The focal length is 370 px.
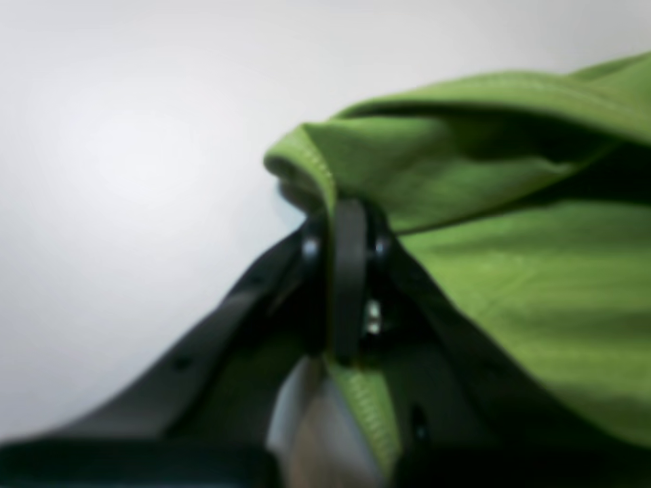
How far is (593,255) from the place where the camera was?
0.425ft

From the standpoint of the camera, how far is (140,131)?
13.0 cm

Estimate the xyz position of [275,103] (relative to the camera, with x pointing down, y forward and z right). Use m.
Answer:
(-0.052, 0.137, -0.018)

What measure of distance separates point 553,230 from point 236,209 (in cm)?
11.2

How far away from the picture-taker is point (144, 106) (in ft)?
0.431

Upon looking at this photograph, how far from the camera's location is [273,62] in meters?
0.139

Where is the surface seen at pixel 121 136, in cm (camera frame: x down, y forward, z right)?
(-3.7, 12.9, -7.0)

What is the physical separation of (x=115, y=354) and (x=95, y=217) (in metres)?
0.045

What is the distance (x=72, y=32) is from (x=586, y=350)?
211mm

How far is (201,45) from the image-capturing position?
0.452ft

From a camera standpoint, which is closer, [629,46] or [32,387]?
[32,387]

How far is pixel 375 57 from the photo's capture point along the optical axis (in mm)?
144

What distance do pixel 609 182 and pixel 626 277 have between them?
0.035 meters

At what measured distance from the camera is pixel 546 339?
0.119 meters

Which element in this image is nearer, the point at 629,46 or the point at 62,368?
the point at 62,368

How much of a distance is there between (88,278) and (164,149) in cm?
4.9

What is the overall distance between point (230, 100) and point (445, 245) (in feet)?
0.303

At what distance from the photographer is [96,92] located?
0.429ft

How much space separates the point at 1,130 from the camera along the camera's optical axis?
12.6 cm

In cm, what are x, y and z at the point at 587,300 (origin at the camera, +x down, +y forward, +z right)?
(2.0, 12.4, 9.1)
